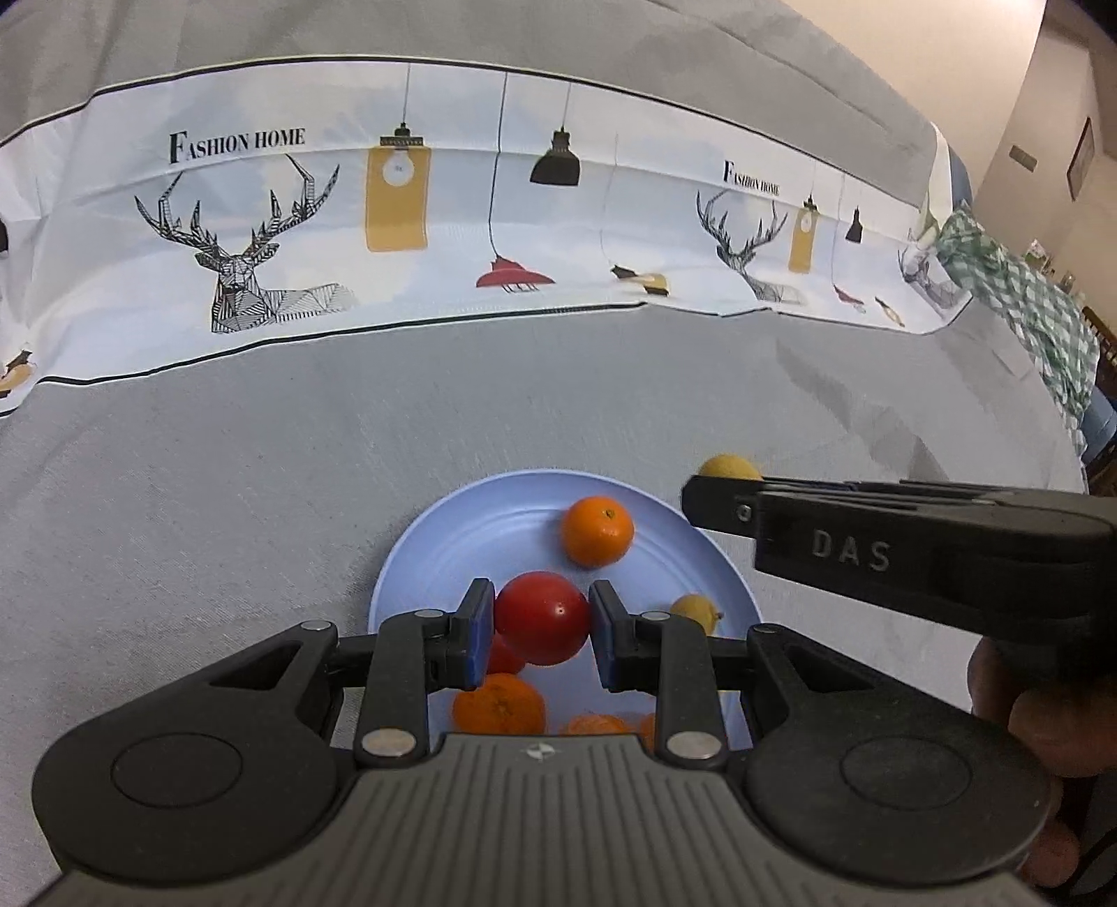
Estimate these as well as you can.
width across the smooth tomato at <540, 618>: 1.1 inches
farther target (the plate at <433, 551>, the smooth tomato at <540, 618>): the plate
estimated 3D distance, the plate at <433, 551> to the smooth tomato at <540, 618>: 5.1 inches
